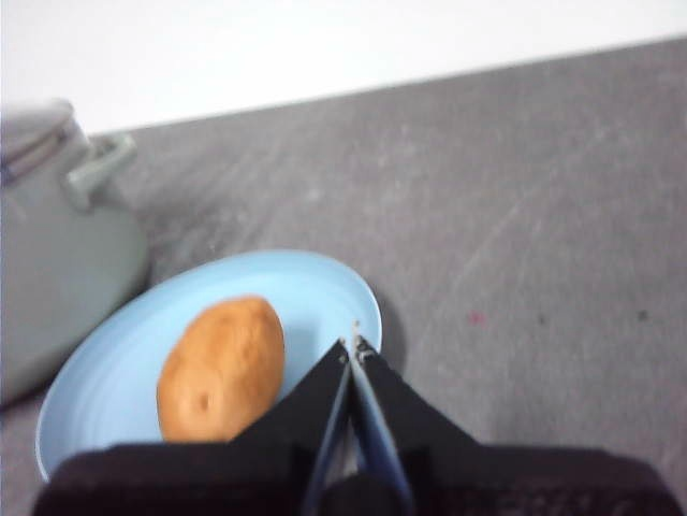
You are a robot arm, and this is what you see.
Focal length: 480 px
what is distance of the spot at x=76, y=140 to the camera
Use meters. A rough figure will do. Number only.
0.33
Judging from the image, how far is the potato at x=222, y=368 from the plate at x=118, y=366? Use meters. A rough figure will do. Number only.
0.12
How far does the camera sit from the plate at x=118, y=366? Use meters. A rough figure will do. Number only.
0.32
